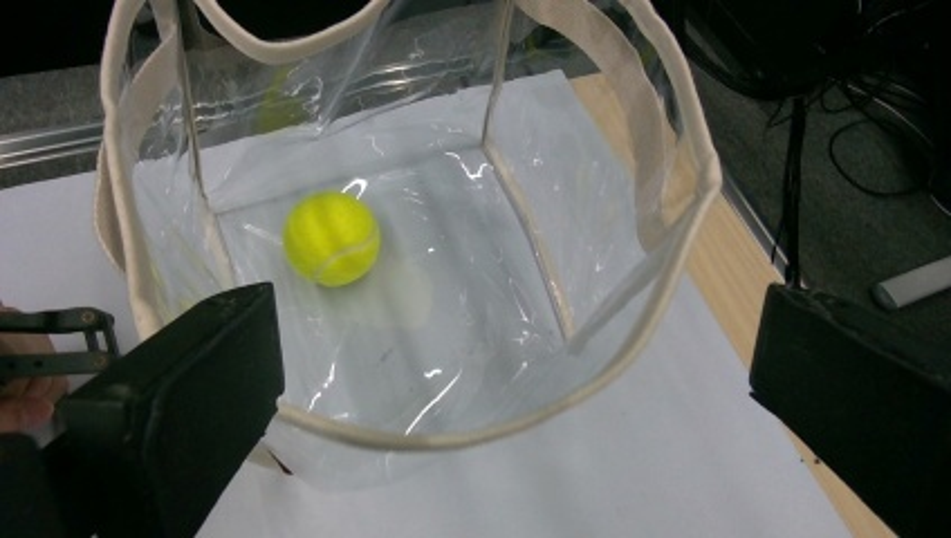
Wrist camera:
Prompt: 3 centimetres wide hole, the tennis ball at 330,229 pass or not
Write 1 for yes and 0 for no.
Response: 0

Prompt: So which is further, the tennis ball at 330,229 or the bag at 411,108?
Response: bag

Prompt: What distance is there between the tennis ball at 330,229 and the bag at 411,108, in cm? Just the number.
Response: 16.5

